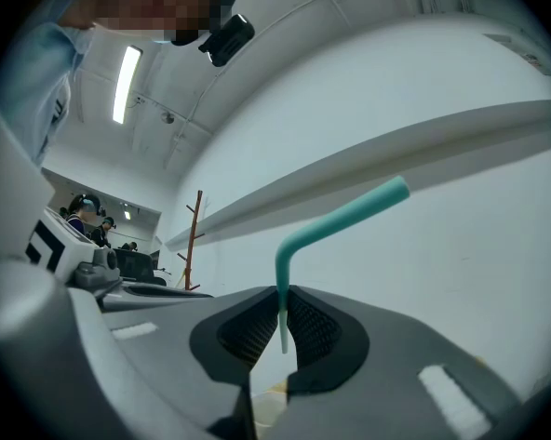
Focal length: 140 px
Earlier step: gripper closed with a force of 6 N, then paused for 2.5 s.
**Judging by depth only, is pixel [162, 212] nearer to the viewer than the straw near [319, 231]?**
No.

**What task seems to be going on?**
Picking up and moving a bent tube

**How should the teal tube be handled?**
Grip it gently so that it doesn't get squashed or slip out of the jaws.

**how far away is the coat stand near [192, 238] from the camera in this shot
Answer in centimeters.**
96.6 centimeters.

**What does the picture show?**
A gripper holds a bent teal straw-like tube in a white room, with a wooden coat stand and a few people in the background.

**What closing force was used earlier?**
6 N

